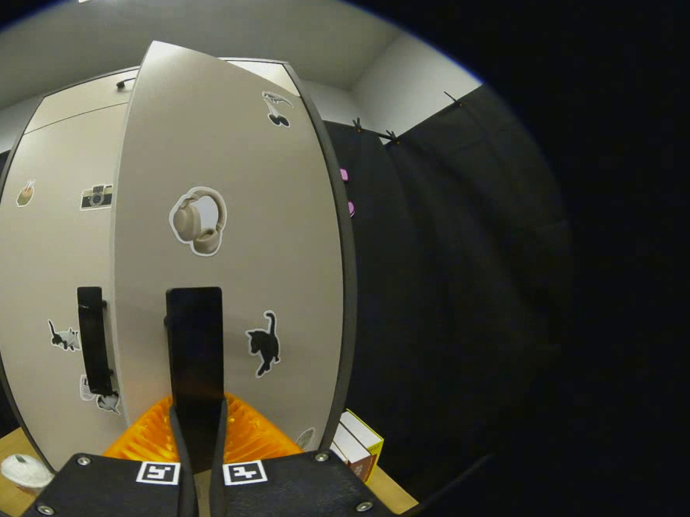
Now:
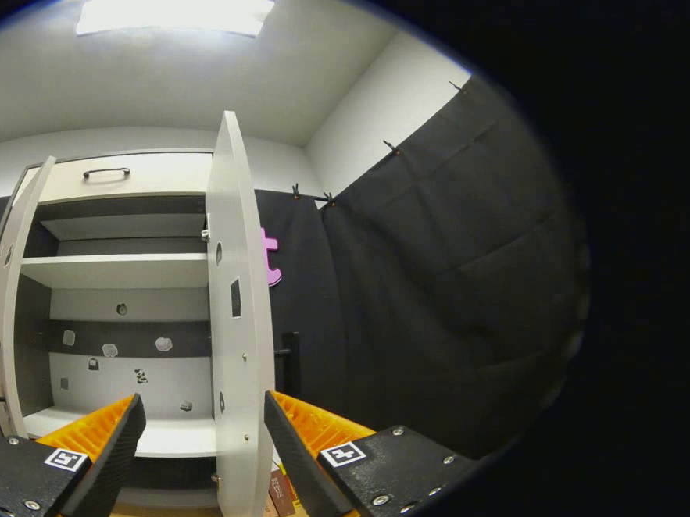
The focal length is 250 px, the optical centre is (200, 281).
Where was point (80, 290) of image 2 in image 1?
hidden
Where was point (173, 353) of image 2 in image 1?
hidden
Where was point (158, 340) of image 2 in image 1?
hidden
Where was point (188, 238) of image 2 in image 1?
hidden
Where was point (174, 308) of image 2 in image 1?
hidden
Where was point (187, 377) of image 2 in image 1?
hidden
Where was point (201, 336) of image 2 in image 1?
hidden
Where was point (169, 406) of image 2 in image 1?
hidden
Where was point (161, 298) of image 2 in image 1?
hidden
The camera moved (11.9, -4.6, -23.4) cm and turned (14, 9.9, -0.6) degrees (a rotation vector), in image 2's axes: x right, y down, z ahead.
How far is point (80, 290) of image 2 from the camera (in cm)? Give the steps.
Same point in image 1: hidden, so can't triangulate
Estimated depth ~ 83.4 cm
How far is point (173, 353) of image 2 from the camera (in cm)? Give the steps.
Same point in image 1: hidden, so can't triangulate
Estimated depth ~ 82.3 cm
